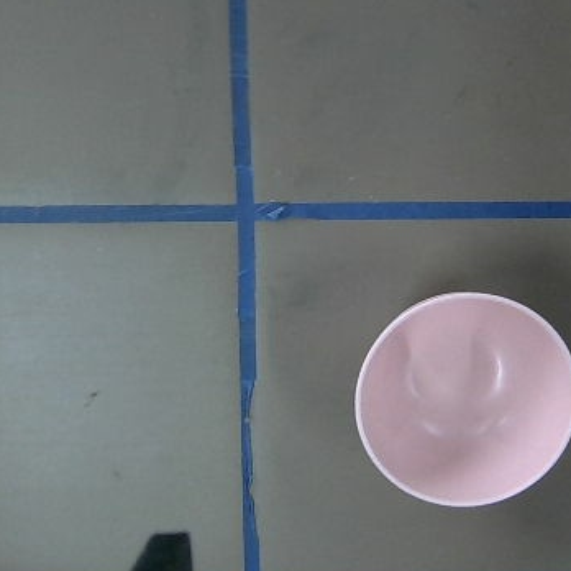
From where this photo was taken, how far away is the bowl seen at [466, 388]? 0.459 meters
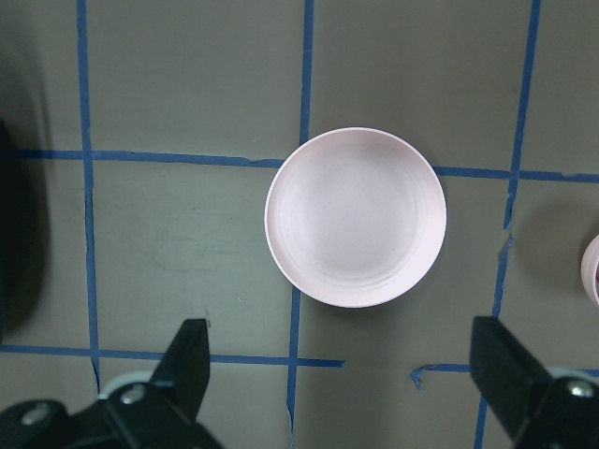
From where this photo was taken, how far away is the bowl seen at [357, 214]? 0.498 meters
